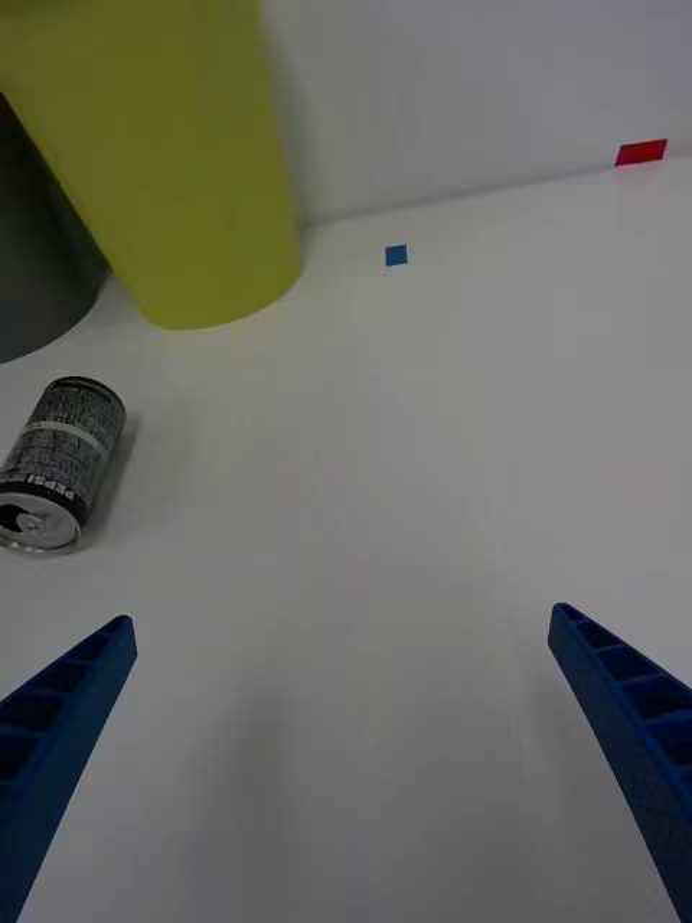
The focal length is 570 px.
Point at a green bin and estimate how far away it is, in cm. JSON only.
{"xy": [159, 159], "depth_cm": 37.0}
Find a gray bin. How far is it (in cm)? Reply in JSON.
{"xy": [36, 274], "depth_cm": 47.8}
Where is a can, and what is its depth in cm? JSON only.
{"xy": [59, 463], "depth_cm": 30.6}
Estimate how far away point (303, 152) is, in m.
0.538
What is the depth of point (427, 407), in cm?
34.9
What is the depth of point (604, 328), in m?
0.373
